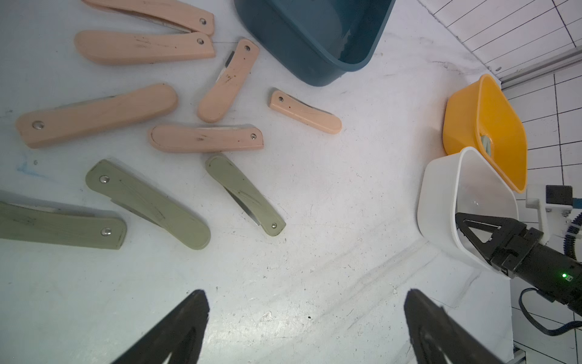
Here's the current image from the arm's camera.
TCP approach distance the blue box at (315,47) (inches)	6.4
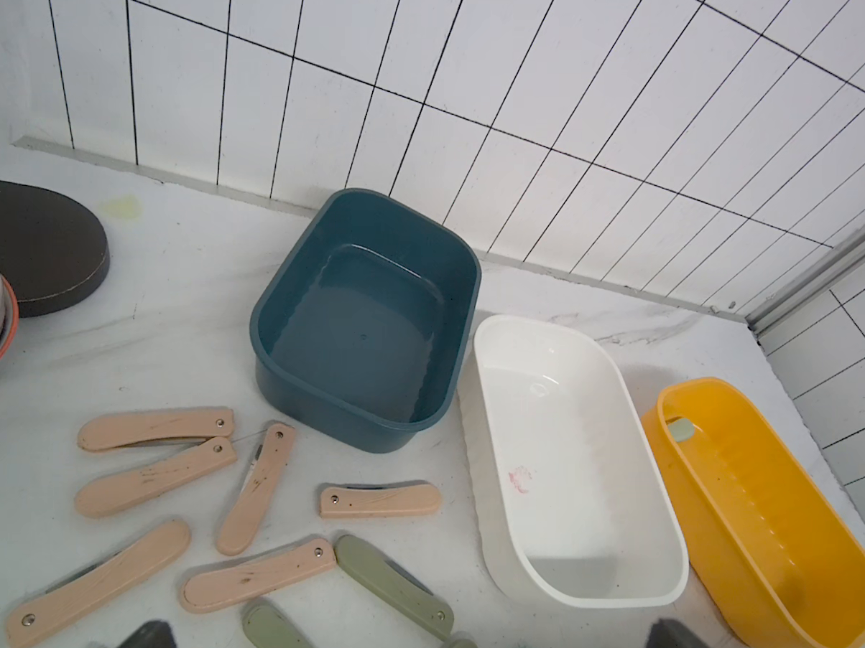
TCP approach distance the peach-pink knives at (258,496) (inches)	8.0
